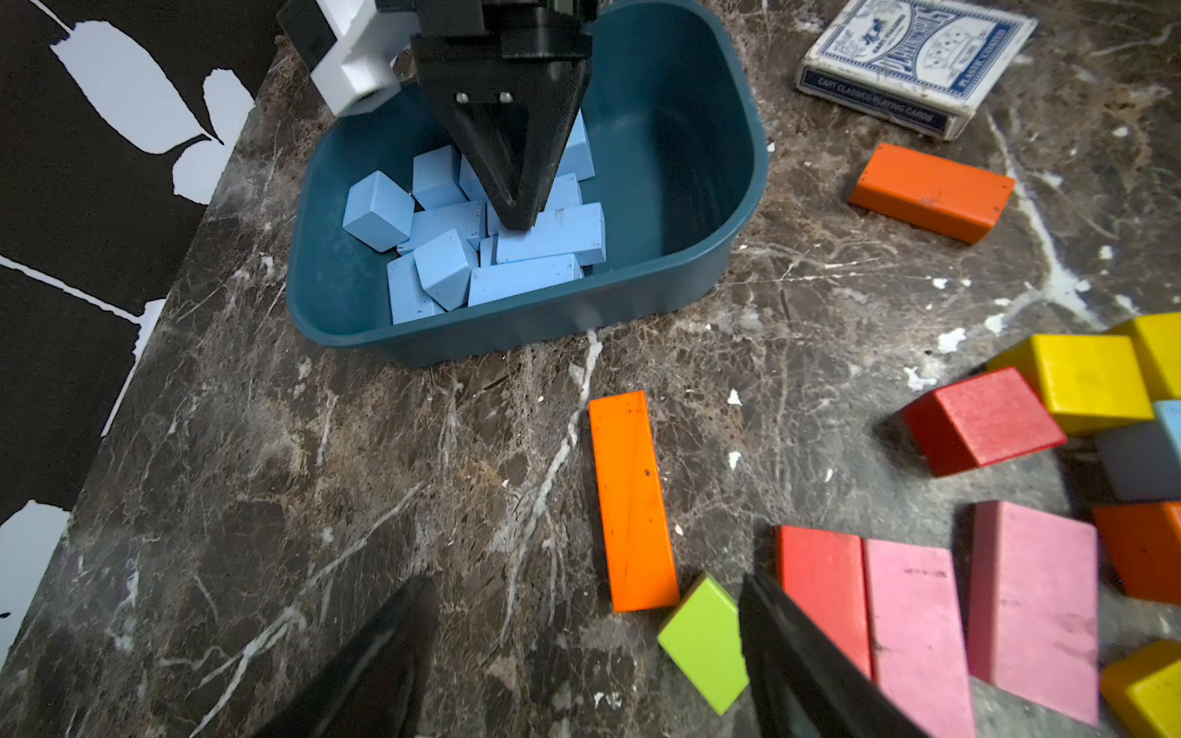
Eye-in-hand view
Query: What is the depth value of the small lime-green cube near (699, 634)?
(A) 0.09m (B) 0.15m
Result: (B)
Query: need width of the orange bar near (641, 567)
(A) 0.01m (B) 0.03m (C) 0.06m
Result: (B)
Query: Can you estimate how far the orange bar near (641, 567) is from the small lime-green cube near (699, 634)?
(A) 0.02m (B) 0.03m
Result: (B)
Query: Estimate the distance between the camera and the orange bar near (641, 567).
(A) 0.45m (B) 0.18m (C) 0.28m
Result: (B)
